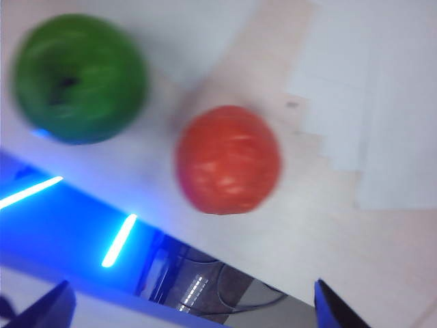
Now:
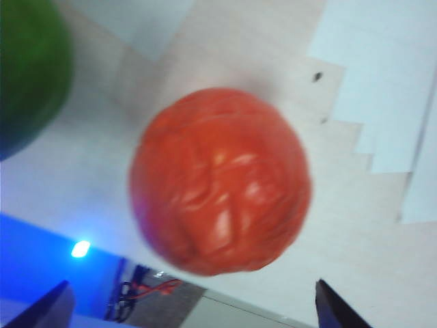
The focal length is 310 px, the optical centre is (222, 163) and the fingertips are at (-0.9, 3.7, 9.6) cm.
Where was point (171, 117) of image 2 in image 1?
[201, 118]
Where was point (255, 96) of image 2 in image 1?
[250, 111]
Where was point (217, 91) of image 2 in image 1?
[228, 106]
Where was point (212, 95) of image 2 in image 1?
[225, 108]
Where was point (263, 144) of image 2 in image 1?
[250, 131]
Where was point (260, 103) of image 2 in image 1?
[252, 113]
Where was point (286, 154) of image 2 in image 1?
[264, 137]
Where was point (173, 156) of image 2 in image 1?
[202, 136]
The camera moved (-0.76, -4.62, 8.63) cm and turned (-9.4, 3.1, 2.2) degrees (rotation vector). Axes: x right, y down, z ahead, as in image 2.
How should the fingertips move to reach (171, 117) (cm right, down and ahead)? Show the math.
Match in image 1: (201, 118)
Lens distortion: small
With the camera's turn undone = (201, 118) rotated by (9.4, -3.1, -2.2) degrees = (180, 65)
Parallax in y = 65 - 117 = -52 px
Pixels from centre = 65 - 163 = -98 px
Depth = (focal length × move down - pixels from centre × move ahead) / parallax = (310 × (-4.62) - (-98) × 8.63) / (-52) = (-1432.2 - (-845.74)) / (-52) = -586.46 / (-52) = 11.3 cm
Right of the camera = (x - centre x) × depth / focal length = (171 - 222) × 11.3 / 310 = -1.9 cm
Down from the camera = (y - centre y) × depth / focal length = (117 - 163) × 11.3 / 310 = -1.7 cm
From the fingertips = (right, down, depth) - fingertips = (-1.9, -1.7, 11.3) - (-0.9, 3.7, 9.6) = (-1.0, -5.4, 1.7) cm
Between the fingers? no
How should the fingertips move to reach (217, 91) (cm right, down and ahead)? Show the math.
Match in image 1: (228, 106)
Lens distortion: small
With the camera's turn undone = (228, 106) rotated by (9.4, -3.1, -2.2) degrees = (208, 51)
Parallax in y = 51 - 91 = -40 px
Pixels from centre = 51 - 163 = -112 px
Depth = (focal length × move down - pixels from centre × move ahead) / parallax = (310 × (-4.62) - (-112) × 8.63) / (-40) = (-1432.2 - (-966.56)) / (-40) = -465.64 / (-40) = 11.6 cm
Right of the camera = (x - centre x) × depth / focal length = (217 - 222) × 11.6 / 310 = -0.2 cm
Down from the camera = (y - centre y) × depth / focal length = (91 - 163) × 11.6 / 310 = -2.7 cm
From the fingertips = (right, down, depth) - fingertips = (-0.2, -2.7, 11.6) - (-0.9, 3.7, 9.6) = (0.7, -6.4, 2.0) cm
Between the fingers? no
